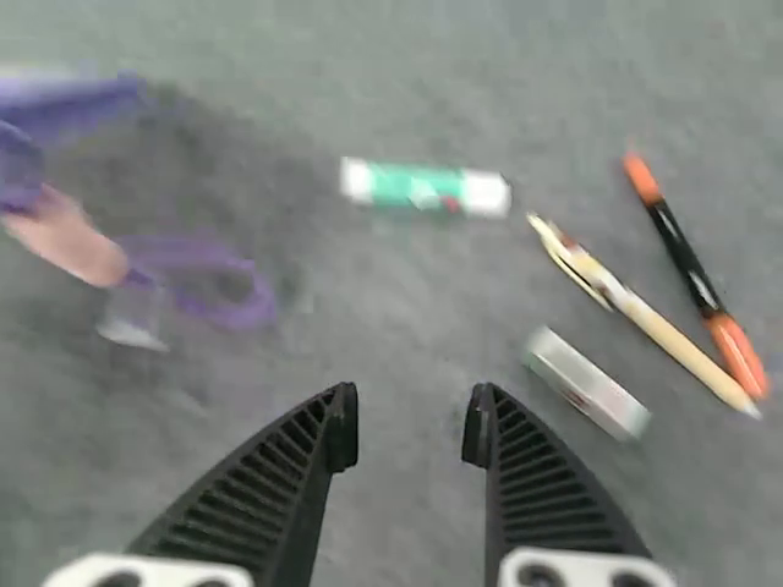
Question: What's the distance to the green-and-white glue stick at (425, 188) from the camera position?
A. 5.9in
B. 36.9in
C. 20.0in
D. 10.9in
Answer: D.

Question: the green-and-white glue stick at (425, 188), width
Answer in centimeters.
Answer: 2.2cm

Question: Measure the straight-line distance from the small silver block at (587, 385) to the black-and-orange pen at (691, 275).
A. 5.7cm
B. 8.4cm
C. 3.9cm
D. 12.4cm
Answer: B.

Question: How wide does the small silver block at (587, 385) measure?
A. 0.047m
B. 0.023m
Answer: B.

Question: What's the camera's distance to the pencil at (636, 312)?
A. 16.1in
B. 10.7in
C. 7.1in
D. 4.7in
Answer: B.

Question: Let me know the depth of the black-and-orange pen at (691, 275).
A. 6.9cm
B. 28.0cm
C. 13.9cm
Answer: B.

